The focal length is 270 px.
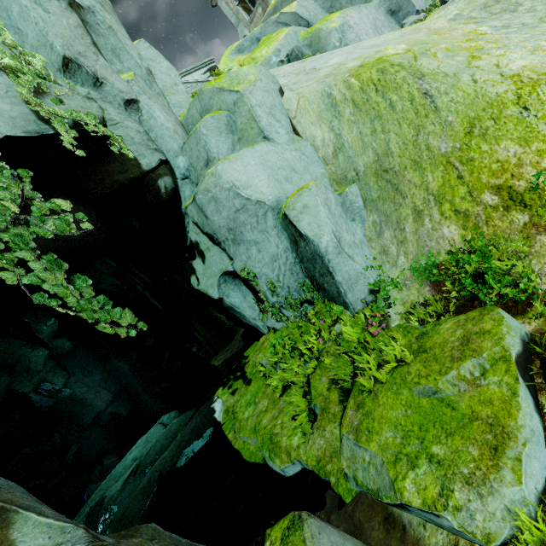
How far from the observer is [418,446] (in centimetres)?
282

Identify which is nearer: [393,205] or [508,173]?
[508,173]

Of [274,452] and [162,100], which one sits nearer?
[274,452]

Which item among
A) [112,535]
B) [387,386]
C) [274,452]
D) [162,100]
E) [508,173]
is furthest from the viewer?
[162,100]

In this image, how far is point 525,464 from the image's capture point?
7.39 feet

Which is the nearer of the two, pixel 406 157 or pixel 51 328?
pixel 406 157

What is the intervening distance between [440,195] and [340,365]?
3628 mm

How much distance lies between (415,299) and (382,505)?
134 inches

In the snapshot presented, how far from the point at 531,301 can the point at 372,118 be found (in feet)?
14.2

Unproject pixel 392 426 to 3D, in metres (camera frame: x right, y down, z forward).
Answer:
(1.38, 1.79, 3.17)

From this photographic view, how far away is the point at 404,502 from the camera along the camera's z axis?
2545 millimetres

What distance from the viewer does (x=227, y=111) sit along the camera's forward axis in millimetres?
6699

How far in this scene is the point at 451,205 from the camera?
4.93m

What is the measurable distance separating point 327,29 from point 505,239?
1497 centimetres

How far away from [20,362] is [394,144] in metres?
22.4

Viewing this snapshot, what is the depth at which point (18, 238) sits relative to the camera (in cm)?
293

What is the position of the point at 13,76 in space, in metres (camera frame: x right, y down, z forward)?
(-3.68, -2.78, 3.87)

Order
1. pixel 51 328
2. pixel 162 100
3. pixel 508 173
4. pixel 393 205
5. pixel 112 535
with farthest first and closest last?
pixel 51 328 → pixel 162 100 → pixel 393 205 → pixel 508 173 → pixel 112 535

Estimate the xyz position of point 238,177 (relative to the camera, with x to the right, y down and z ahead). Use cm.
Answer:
(-75, -208, 596)

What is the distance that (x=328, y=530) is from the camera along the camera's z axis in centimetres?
257

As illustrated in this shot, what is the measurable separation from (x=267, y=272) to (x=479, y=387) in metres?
4.72

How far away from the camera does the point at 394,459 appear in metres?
2.86

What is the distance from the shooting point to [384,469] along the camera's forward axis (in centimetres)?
298
